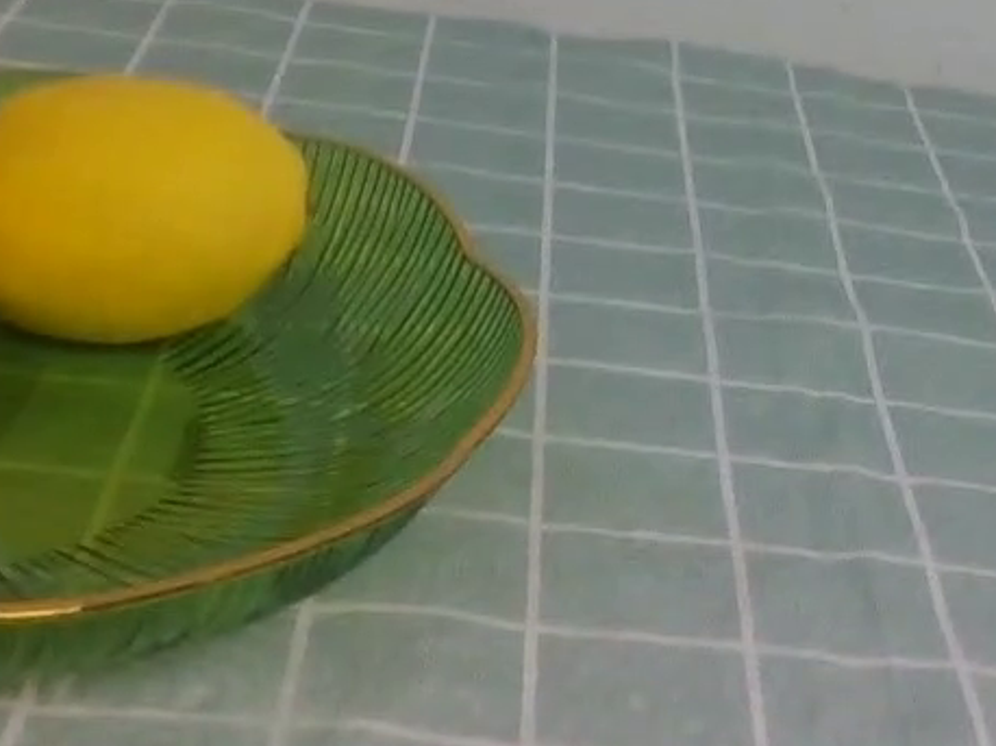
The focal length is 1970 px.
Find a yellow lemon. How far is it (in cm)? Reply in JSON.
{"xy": [114, 209], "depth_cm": 47.1}
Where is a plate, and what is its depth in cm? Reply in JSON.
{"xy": [55, 503], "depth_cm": 43.4}
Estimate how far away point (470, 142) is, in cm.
66.1
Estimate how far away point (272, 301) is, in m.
0.52
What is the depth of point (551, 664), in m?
0.42
